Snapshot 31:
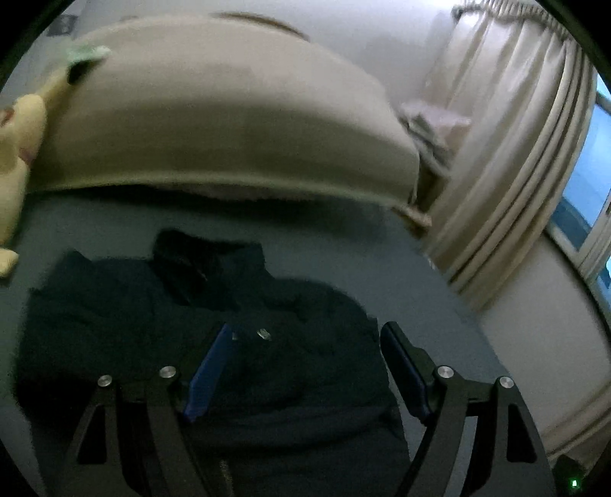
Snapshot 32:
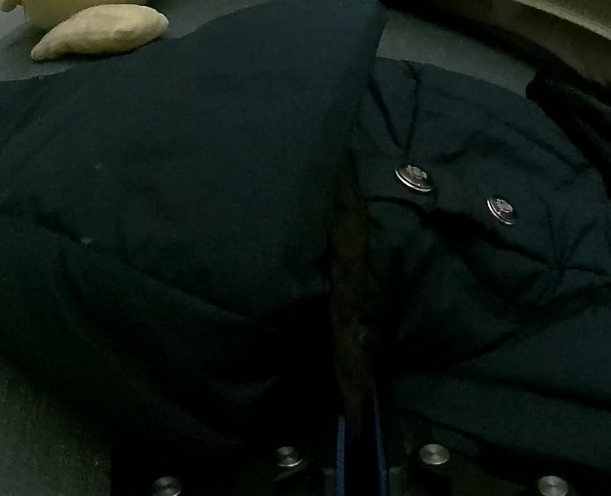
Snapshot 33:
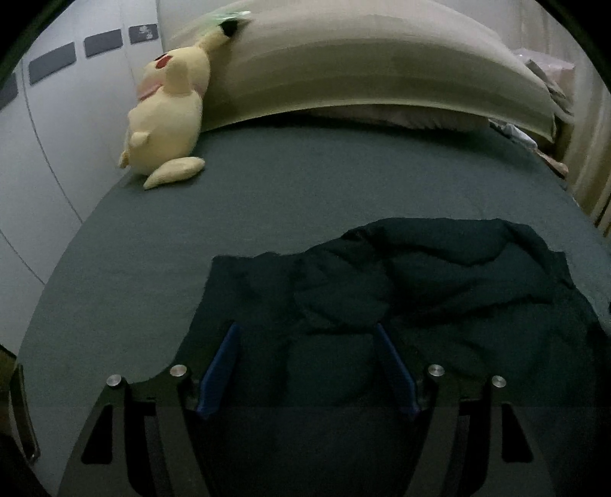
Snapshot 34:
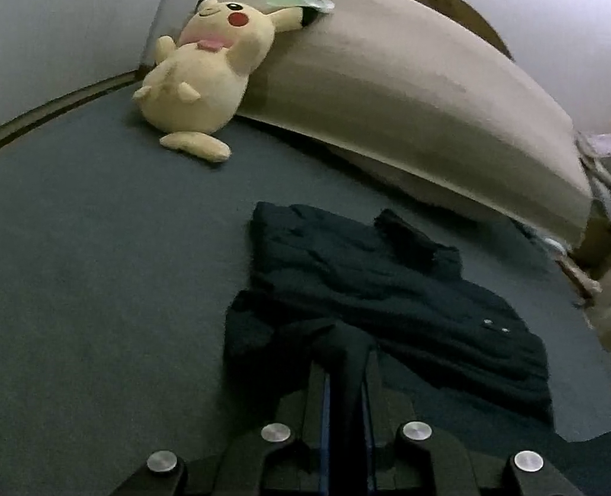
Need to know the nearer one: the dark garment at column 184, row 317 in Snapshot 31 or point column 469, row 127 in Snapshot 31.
the dark garment at column 184, row 317 in Snapshot 31
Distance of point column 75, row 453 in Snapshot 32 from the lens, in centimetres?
about 10.5 cm
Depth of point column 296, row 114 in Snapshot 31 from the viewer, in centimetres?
about 39.4 cm
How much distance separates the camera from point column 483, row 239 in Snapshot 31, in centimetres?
about 96.0 cm
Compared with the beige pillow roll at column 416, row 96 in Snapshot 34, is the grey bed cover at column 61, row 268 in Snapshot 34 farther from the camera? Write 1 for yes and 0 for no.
0
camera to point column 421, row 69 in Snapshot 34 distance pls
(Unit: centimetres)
about 72.2 cm
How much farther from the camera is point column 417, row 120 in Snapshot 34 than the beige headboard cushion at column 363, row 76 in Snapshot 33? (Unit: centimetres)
35.7 cm
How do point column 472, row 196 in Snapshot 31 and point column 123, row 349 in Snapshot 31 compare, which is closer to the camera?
point column 123, row 349 in Snapshot 31
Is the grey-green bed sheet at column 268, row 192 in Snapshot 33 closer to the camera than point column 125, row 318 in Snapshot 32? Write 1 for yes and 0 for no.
0
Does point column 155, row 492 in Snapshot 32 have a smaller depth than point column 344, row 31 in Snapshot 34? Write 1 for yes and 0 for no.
1
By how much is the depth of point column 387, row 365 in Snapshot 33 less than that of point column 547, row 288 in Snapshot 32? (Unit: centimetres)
2.7 cm
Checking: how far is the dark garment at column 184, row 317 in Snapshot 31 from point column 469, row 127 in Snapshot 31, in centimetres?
about 178.4 cm
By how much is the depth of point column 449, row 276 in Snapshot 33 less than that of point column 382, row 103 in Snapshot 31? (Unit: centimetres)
46.7 cm
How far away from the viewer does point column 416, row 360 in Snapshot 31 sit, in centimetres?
about 8.0 cm
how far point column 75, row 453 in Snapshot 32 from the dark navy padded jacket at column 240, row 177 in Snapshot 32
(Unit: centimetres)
about 11.0 cm
